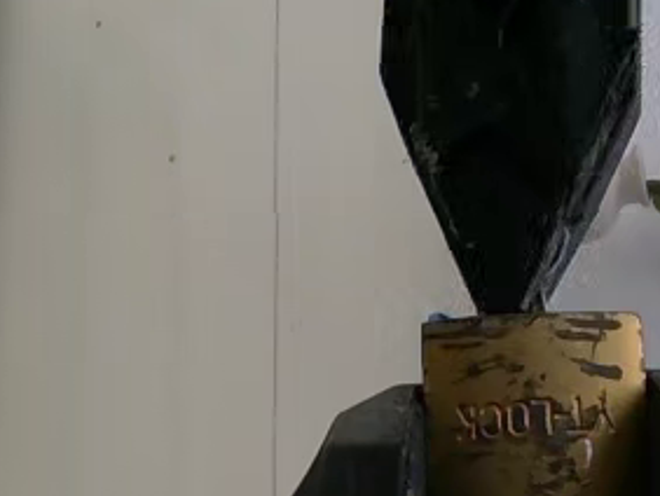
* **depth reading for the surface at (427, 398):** 3.8 inches
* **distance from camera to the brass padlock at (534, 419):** 3.7 inches
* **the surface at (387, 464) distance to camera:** 3.1 inches
